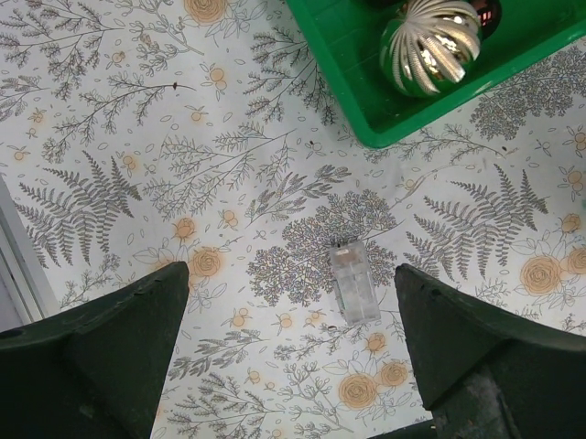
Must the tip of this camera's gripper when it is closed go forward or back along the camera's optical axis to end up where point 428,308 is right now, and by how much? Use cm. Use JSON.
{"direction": "back", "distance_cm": 3.8}

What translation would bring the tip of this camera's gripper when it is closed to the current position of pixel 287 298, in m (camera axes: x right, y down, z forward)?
(-0.004, 0.056, 0.205)

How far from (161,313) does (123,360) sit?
0.03 metres

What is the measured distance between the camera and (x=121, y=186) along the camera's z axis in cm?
34.3

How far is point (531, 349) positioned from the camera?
0.06m

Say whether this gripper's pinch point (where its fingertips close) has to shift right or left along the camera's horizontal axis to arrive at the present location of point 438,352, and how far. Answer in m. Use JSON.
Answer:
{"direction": "right", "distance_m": 0.044}

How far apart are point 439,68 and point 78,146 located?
0.33 m

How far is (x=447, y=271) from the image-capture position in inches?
13.70

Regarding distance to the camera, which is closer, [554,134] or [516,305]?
[554,134]

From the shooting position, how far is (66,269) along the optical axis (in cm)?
35.5

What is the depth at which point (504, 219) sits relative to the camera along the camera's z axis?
1.117 ft

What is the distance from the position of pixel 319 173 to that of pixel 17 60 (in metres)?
0.30

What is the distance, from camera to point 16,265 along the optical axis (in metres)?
0.36

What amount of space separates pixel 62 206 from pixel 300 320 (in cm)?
26.0

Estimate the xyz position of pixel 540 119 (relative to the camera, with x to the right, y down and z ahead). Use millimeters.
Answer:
(229, -96, 328)

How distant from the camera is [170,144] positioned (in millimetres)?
337

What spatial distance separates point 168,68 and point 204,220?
0.15 m

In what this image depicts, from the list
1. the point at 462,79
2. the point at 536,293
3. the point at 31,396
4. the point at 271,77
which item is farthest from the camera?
the point at 536,293

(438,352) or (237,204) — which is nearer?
(438,352)

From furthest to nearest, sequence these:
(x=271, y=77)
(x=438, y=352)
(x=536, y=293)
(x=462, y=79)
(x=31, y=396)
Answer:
(x=536, y=293) → (x=271, y=77) → (x=462, y=79) → (x=438, y=352) → (x=31, y=396)

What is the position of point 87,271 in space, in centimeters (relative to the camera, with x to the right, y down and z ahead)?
(-20.7, 4.8, 35.4)

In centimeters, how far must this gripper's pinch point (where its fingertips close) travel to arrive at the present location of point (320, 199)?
19.8

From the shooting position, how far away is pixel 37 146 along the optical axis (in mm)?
339

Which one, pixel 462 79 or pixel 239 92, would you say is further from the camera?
pixel 239 92

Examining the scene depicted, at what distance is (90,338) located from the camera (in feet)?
0.25

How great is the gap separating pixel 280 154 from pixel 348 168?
0.214 feet

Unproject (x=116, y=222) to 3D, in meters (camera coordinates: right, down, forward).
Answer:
(-0.174, 0.000, 0.347)
